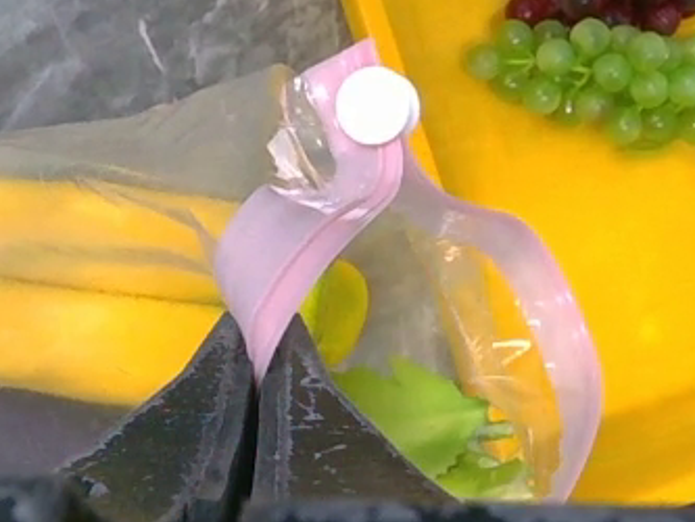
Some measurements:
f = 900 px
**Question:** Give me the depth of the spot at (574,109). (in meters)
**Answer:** ~0.445 meters

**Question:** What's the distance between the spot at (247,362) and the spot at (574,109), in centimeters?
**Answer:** ~36.2 centimeters

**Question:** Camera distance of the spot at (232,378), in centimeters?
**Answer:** ~10.9 centimeters

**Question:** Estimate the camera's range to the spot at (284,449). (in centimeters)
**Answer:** ~8.7 centimeters

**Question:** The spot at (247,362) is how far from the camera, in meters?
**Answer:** ~0.116 meters

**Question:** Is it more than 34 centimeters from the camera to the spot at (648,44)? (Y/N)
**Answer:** Y

